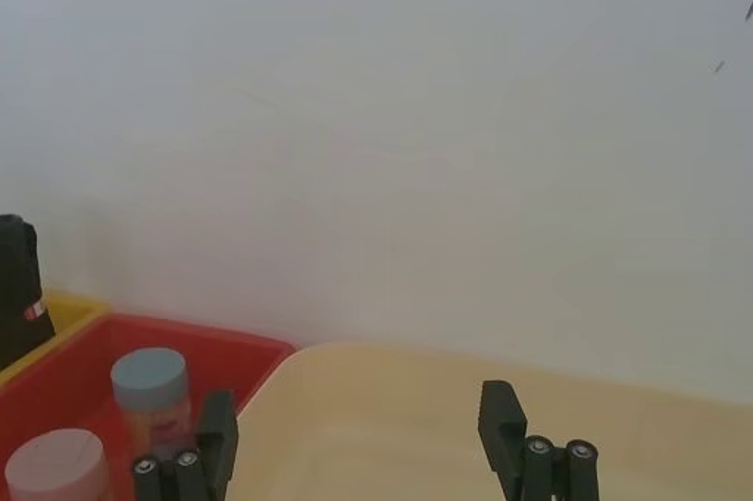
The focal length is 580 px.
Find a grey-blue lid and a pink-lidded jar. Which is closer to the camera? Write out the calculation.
Grey-blue lid: pixel (147, 376), depth ≈ 38.2 cm
Pink-lidded jar: pixel (59, 472), depth ≈ 30.1 cm
Compare the depths: 30.1 < 38.2
Closer: pink-lidded jar
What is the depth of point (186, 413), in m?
0.402
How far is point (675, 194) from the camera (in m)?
0.329
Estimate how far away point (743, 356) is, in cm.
35.2
